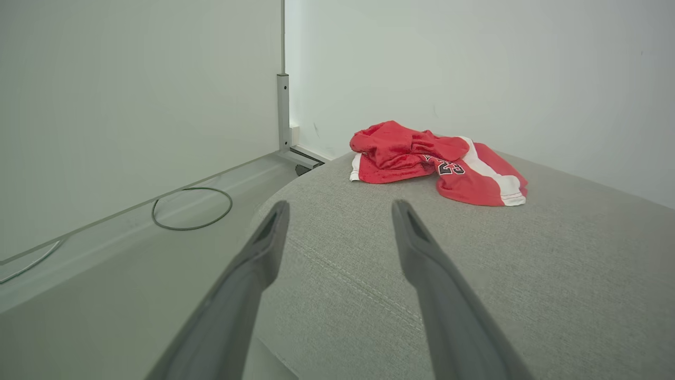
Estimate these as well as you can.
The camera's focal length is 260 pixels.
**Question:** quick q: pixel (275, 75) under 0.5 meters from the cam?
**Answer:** no

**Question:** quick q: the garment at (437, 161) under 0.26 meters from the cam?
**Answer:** no

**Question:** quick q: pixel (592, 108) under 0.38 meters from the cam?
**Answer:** no

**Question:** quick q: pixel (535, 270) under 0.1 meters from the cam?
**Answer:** no

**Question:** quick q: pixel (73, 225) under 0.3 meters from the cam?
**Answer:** no

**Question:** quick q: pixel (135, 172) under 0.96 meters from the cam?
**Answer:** yes

